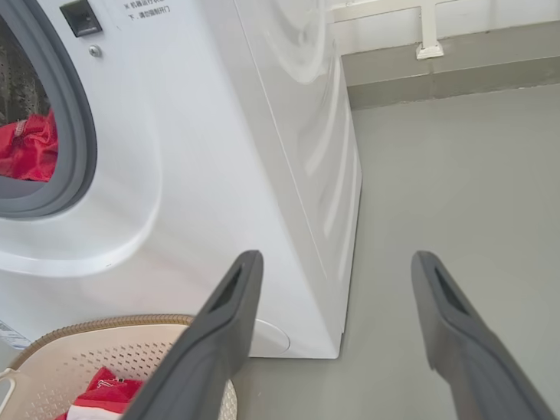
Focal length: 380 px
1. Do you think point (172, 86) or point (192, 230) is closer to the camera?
Point (172, 86) is in front.
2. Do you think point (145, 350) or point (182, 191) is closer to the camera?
Point (182, 191) is in front.
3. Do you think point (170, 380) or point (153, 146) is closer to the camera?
Point (170, 380) is in front.
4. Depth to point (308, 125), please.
Point (308, 125) sits about 0.402 m away.
